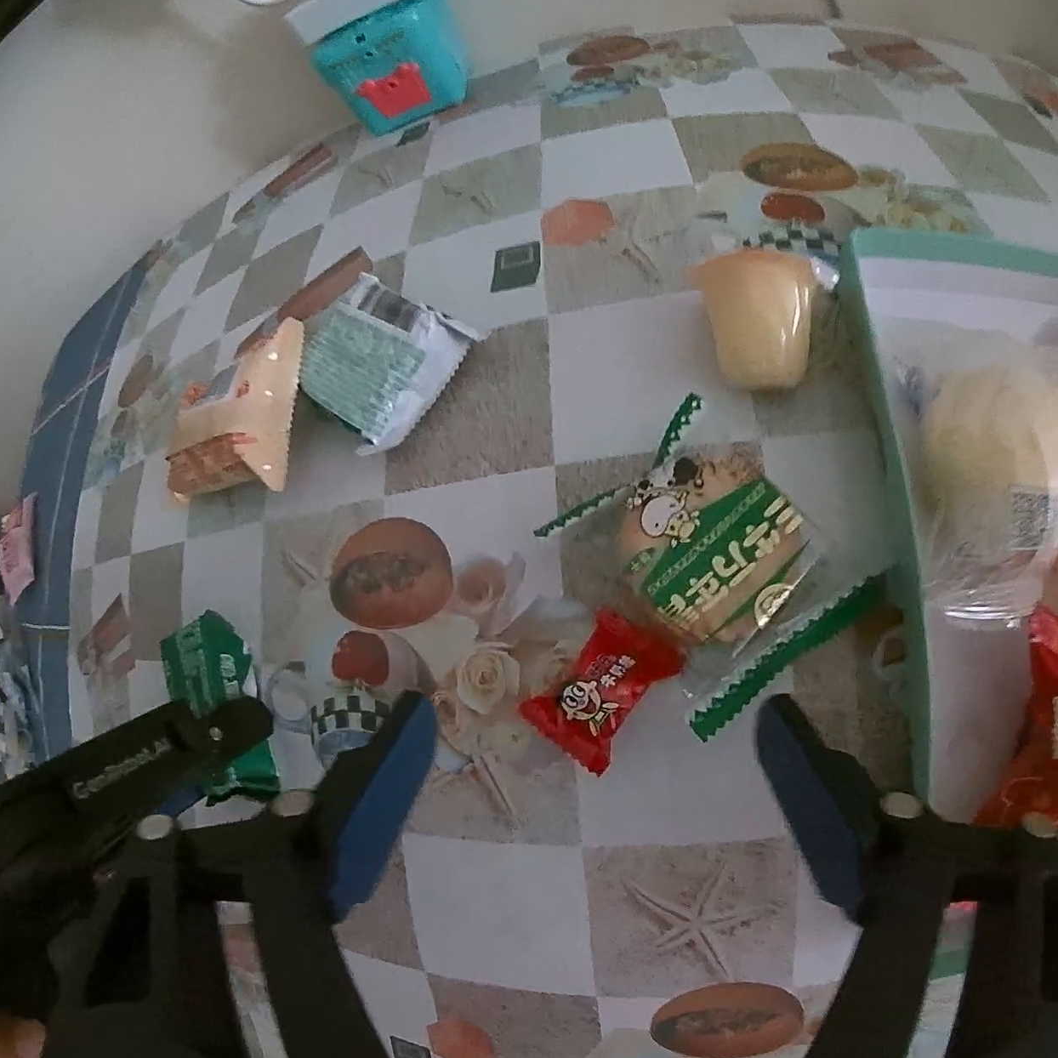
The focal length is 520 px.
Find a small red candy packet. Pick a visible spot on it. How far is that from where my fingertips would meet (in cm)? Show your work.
Where the fingertips would meet: at (596, 701), depth ≈ 12.9 cm
Small red candy packet: at (622, 657), depth ≈ 14.3 cm
Ahead = object depth - fingertip depth = 14.3 - 12.9 = 1.4 cm
Right of the fingertips ≈ 0.7 cm
Down from the fingertips ≈ -0.9 cm
Straight-line distance = √(ahead² + right² + down²) = √(1.4² + 0.7² + (-0.9)²) = 1.8 cm
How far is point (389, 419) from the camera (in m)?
0.165
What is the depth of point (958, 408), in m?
0.116
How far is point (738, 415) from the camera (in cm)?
15.9
